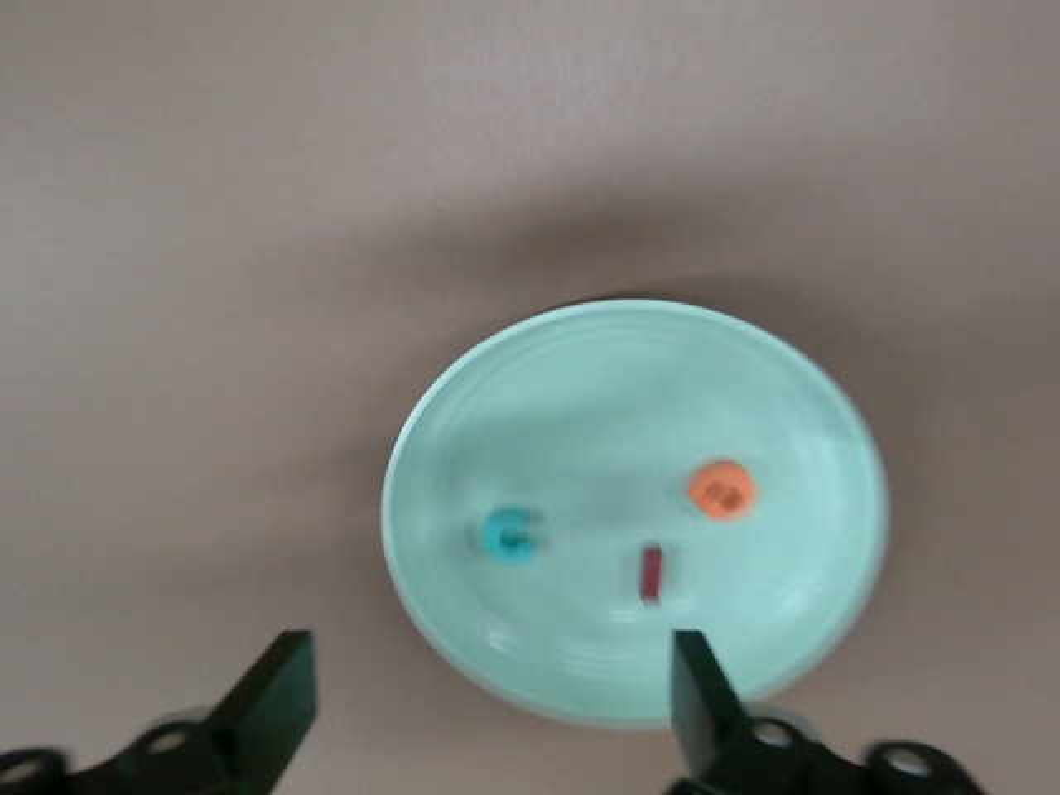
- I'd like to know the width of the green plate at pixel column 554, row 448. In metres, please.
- 0.197 metres.
